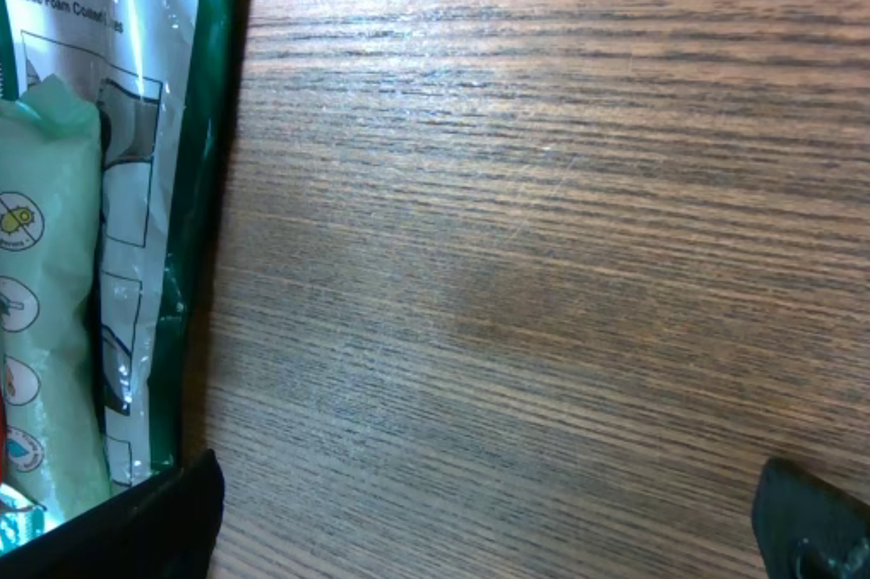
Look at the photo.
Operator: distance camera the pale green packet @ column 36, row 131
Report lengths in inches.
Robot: ~4.7 in
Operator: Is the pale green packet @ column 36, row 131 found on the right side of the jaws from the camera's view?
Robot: no
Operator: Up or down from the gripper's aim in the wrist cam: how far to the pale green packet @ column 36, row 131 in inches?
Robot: up: 2.0 in
